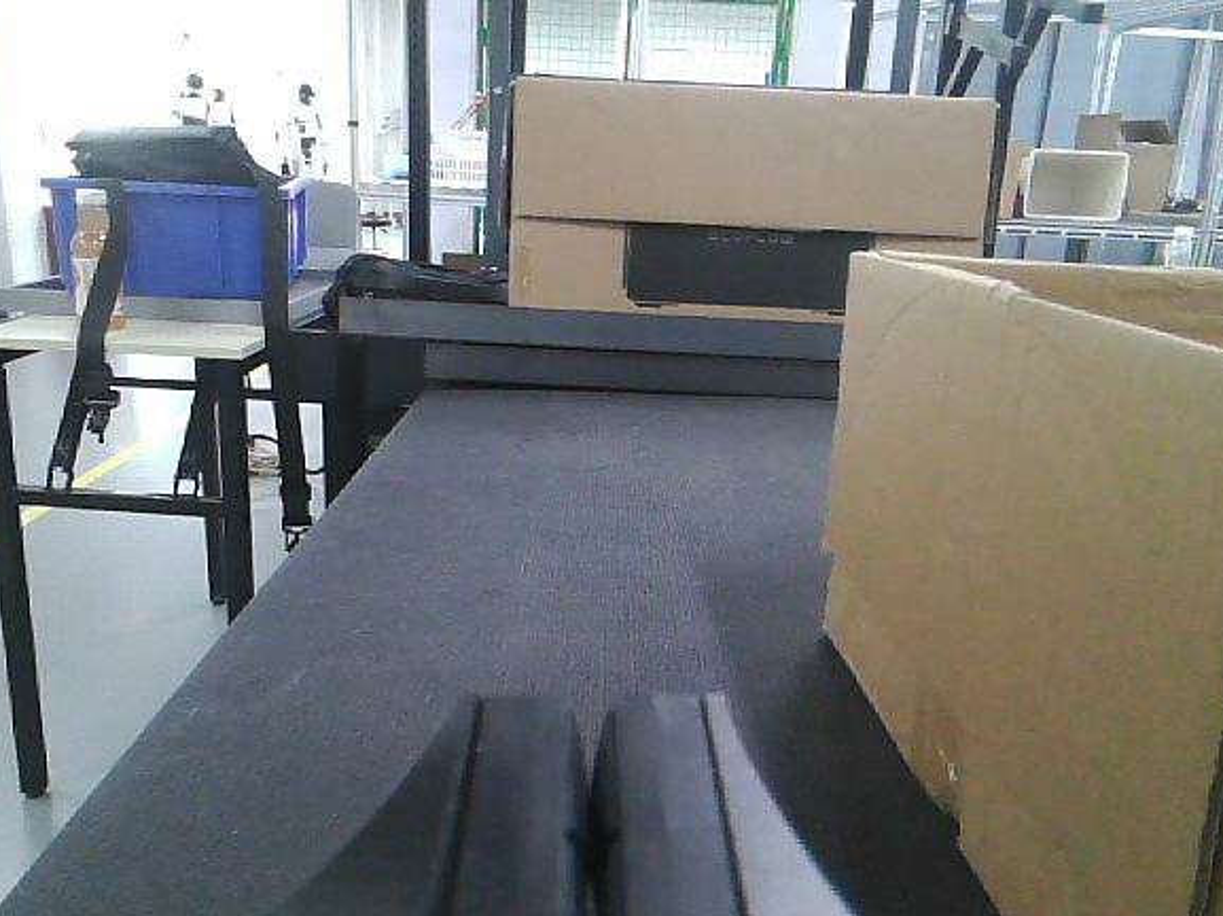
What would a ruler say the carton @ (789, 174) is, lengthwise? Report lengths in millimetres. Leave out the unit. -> 509
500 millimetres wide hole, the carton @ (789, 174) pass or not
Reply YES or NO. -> YES.
